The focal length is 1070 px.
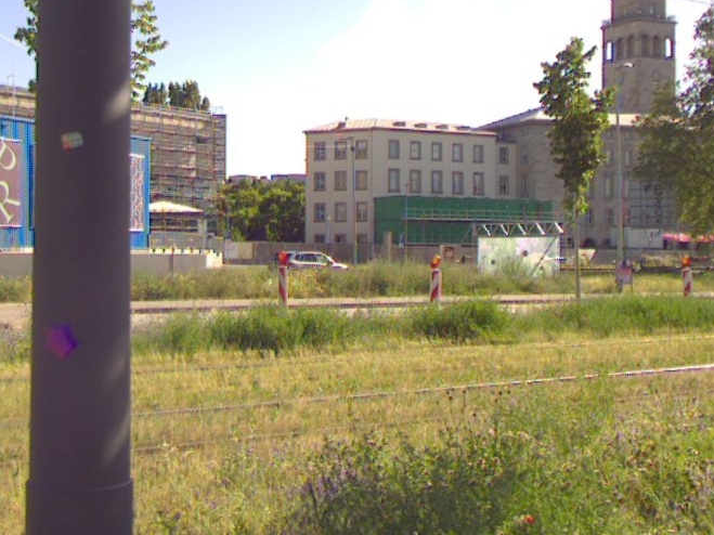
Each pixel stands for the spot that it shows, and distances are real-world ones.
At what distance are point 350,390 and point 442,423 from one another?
2.59 meters

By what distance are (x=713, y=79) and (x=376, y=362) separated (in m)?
73.7

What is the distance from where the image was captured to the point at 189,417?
29.4 feet

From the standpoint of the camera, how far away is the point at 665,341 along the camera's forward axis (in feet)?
53.4

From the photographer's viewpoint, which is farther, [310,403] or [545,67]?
[545,67]

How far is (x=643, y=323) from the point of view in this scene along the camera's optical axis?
791 inches

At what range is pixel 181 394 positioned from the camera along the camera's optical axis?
1026 cm

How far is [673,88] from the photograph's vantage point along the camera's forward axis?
83.4 metres

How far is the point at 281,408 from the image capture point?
371 inches

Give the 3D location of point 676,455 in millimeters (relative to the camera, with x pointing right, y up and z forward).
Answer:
(1956, -1123, 7104)

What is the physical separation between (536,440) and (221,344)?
8240mm

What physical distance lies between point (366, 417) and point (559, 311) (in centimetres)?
1255

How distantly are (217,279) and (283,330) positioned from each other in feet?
59.7

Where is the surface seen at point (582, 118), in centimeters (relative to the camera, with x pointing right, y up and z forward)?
(458, 300, 2306)

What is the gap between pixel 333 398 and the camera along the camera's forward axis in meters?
10.0

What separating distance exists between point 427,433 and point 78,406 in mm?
3180

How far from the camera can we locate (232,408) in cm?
930

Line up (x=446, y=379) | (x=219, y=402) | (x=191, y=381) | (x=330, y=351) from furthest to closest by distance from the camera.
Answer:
(x=330, y=351) → (x=446, y=379) → (x=191, y=381) → (x=219, y=402)

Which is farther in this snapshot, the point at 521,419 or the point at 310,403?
the point at 310,403

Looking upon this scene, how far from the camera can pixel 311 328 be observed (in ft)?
51.1

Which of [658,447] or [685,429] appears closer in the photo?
[658,447]

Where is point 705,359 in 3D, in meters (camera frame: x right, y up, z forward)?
(4.58, -1.16, 15.24)

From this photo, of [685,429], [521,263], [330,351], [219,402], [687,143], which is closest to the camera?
[685,429]
